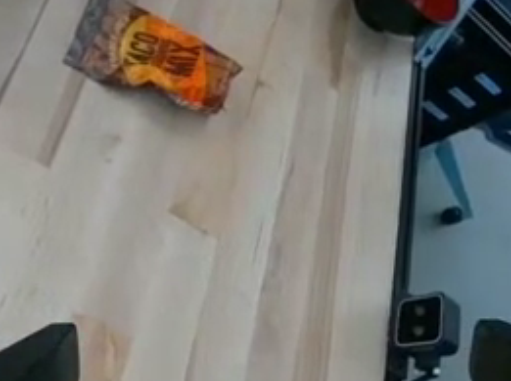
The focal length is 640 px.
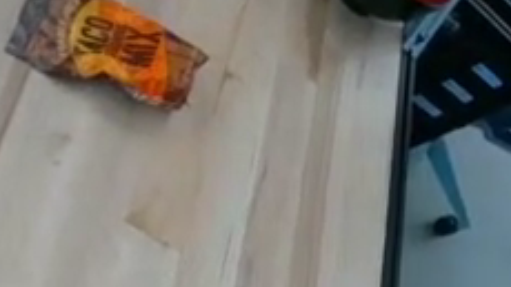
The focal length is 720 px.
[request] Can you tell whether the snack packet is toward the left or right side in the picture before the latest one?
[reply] Left
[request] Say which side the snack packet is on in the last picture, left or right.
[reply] Left
